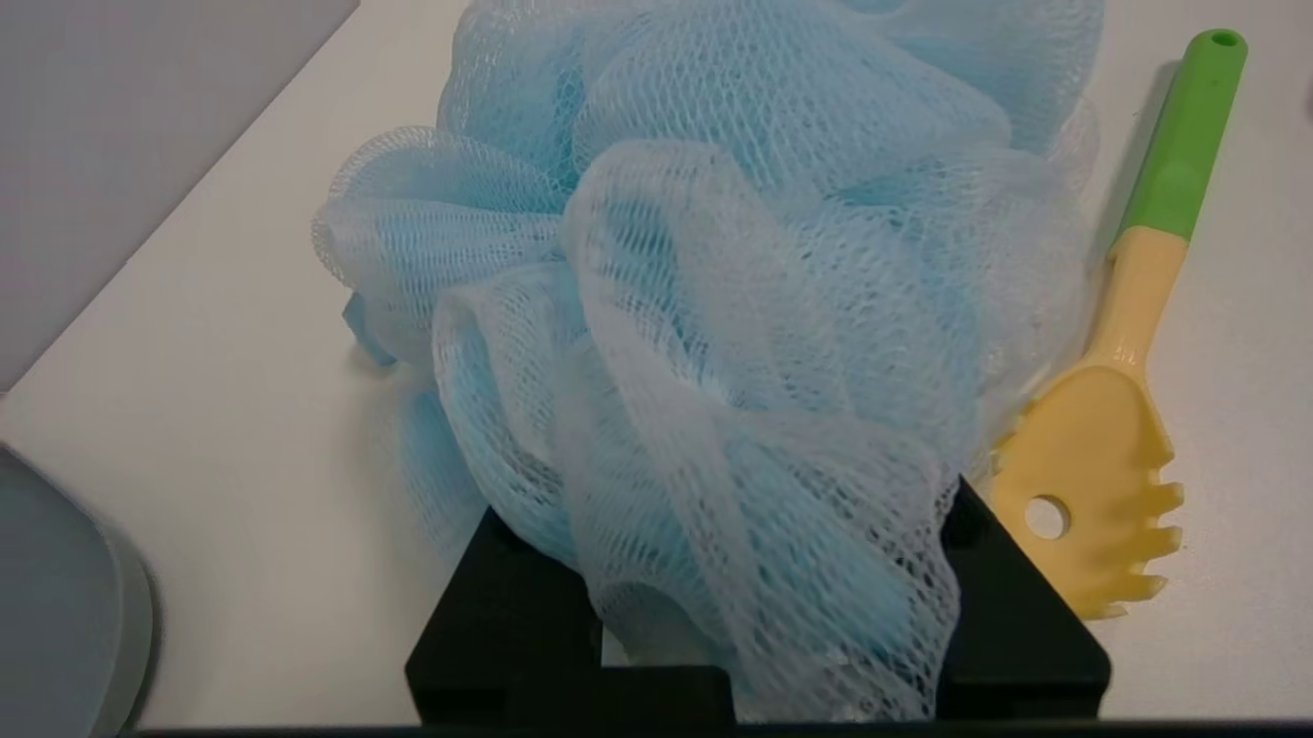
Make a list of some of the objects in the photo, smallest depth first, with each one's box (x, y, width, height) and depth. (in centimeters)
1. yellow green pasta spoon: [991, 30, 256, 589], 14.4 cm
2. gray plastic object: [0, 446, 155, 292], 18.4 cm

